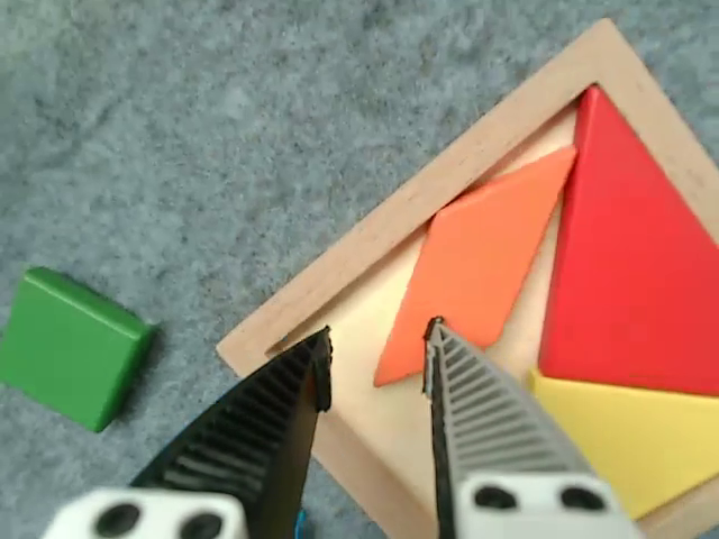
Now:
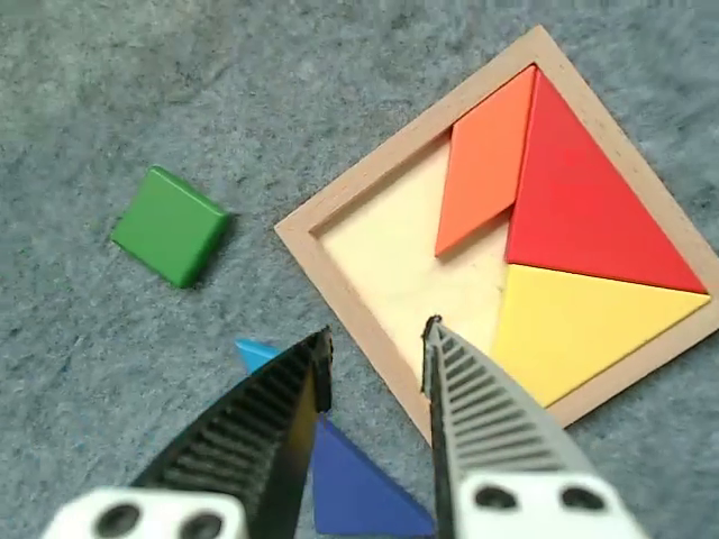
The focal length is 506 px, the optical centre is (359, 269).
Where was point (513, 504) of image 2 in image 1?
on the gripper
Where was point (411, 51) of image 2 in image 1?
[397, 63]
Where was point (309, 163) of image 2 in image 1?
[257, 245]
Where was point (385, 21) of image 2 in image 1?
[354, 18]
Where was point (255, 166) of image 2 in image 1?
[179, 253]
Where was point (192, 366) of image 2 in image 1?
hidden
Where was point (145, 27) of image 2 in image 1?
out of view
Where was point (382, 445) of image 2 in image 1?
out of view
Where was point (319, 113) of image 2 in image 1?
[264, 170]
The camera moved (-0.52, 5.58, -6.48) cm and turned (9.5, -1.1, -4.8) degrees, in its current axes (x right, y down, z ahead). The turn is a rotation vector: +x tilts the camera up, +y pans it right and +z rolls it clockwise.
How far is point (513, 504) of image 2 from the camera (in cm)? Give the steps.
In image 1: it moves with the camera, so can't triangulate
Depth by eye ≈ 7.4 cm
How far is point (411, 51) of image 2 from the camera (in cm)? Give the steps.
In image 1: (397, 63)
Lens distortion: small
Corrected for the turn = (397, 63) rotated by (-9.5, 1.1, 4.8) degrees = (418, 159)
Parallax in y = 159 - 51 = 108 px
Pixels from centre = 159 - 269 = -110 px
Depth = (focal length * move down - pixels from centre * move ahead) / parallax = (506 * 5.58 - (-110) * (-6.48)) / 108 = (2823.48 - 712.8) / 108 = 2110.68 / 108 = 19.5 cm
